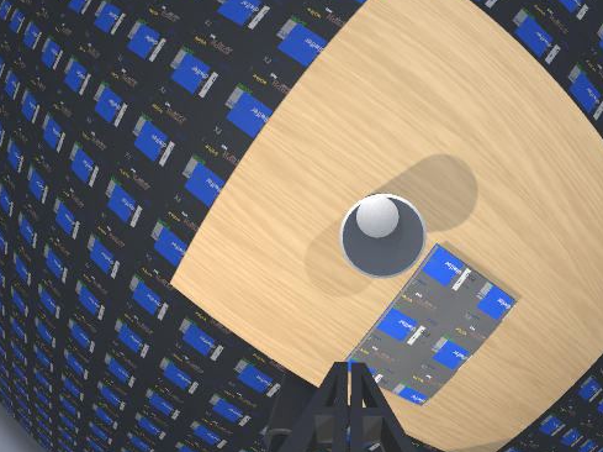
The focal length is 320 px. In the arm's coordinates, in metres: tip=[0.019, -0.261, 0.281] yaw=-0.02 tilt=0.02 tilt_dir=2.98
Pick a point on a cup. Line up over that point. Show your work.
Cup: pixel (382, 236)
Going straight down, the gripper lands at: (356, 209)
Gap right in the picture ≈ 0.036 m
Gap up in the picture ≈ -0.041 m
Picture right, in the arm's axes = (cos(yaw), sin(yaw)) = (cos(-0.02), sin(-0.02)) = (1.000, -0.020)
Picture up, in the arm's axes = (-sin(yaw), cos(yaw)) = (0.020, 1.000)
Move = gap right × picture right + gap up × picture up = 0.036 × (1.000, -0.020) + (-0.041) × (0.020, 1.000) = (0.035, -0.042) m
Goal = tip + move = (0.019, -0.261) + (0.035, -0.042) = (0.054, -0.303) m
Distance to move = √(0.035² + (-0.042)²) = 0.055 m
Lined up already (within 0.02 m)? 0.055 ≥ 0.02, so no
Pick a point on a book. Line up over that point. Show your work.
Book: pixel (432, 327)
Going straight down, the gripper lands at: (356, 209)
Gap right in the picture ≈ 0.116 m
Gap up in the picture ≈ -0.175 m
Picture right, in the arm's axes = (cos(yaw), sin(yaw)) = (cos(-0.02), sin(-0.02)) = (1.000, -0.020)
Picture up, in the arm's axes = (-sin(yaw), cos(yaw)) = (0.020, 1.000)
Move = gap right × picture right + gap up × picture up = 0.116 × (1.000, -0.020) + (-0.175) × (0.020, 1.000) = (0.113, -0.177) m
Goal = tip + move = (0.019, -0.261) + (0.113, -0.177) = (0.132, -0.438) m
Distance to move = √(0.113² + (-0.177)²) = 0.210 m
Lined up already (within 0.02 m)? 0.210 ≥ 0.02, so no
